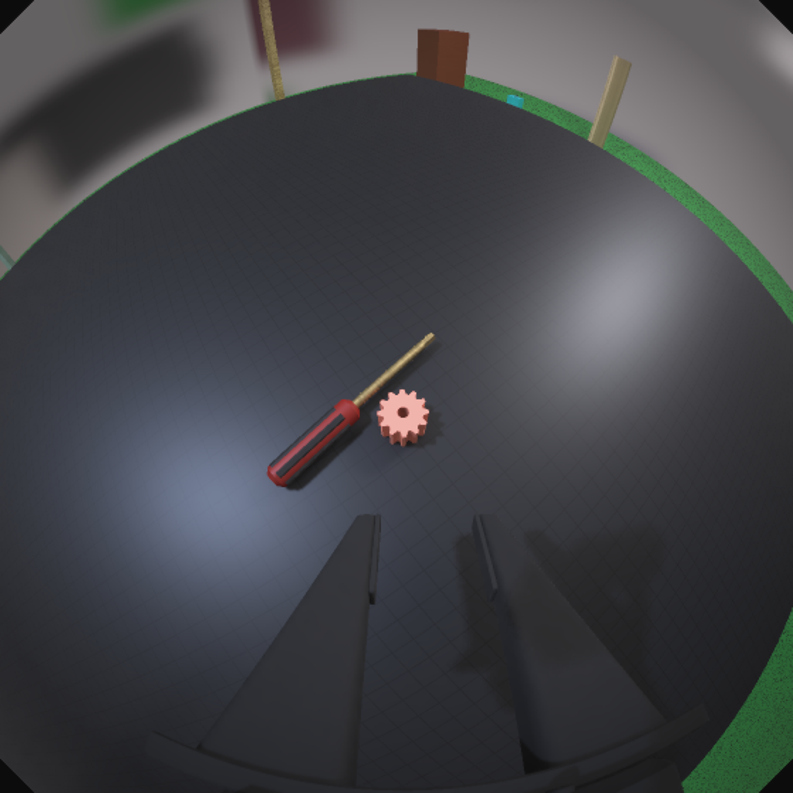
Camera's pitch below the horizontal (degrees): 65
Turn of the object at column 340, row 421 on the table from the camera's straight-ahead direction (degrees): 44
